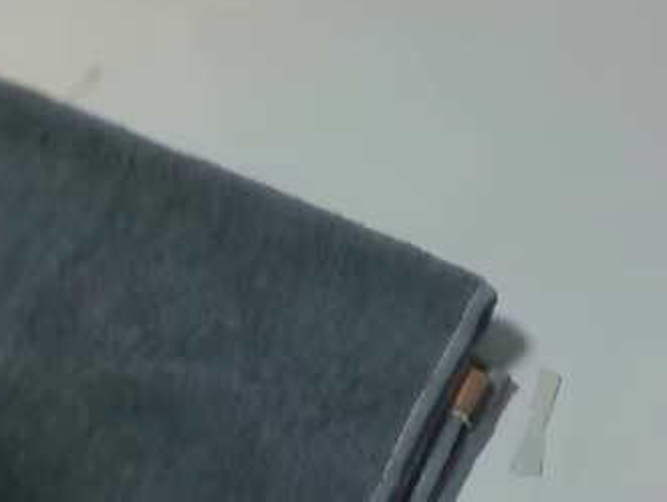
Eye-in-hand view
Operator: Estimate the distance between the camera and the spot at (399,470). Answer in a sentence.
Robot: The z-distance from the camera to the spot at (399,470) is 40.6 cm.
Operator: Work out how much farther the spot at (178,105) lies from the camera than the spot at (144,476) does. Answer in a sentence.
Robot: From the camera, the spot at (178,105) is more distant than the spot at (144,476) by 8.5 cm.
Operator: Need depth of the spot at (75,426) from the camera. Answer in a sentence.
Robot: Along the camera's viewing axis, the spot at (75,426) is 42.5 cm out.
